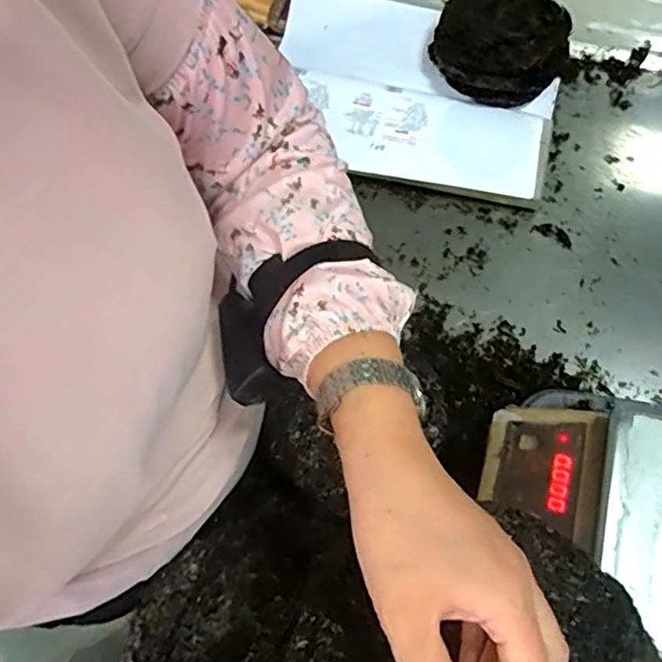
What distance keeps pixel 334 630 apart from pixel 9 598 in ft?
0.494

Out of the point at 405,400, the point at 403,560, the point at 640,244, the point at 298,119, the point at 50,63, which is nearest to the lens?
the point at 50,63

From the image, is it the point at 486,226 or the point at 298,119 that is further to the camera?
the point at 486,226

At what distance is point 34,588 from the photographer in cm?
29.2

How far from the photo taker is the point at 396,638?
0.255 m

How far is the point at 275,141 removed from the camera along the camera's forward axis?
13.67 inches

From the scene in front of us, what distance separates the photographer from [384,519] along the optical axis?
0.870ft

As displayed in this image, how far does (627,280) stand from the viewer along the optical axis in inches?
32.70

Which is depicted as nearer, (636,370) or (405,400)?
(405,400)

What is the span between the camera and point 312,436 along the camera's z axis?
723 mm

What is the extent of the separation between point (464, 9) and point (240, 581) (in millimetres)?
877

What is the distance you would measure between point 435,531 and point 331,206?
18.7 centimetres

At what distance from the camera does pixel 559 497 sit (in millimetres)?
496

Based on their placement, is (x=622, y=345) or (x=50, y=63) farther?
(x=622, y=345)

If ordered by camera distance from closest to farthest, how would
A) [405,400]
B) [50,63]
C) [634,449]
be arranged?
[50,63] → [405,400] → [634,449]

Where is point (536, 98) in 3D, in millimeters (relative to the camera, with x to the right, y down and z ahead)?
(336, -378, 916)

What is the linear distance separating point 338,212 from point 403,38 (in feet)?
2.672

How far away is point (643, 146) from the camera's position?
92.7 centimetres

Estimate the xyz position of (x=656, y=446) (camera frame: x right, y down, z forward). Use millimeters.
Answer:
(270, 95, 456)

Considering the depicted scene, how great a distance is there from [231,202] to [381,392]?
6.13 inches

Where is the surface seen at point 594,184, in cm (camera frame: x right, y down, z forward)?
(42.9, -23.9, 90.2)

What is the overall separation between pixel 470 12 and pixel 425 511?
0.896m

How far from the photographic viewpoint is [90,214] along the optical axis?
0.802 ft
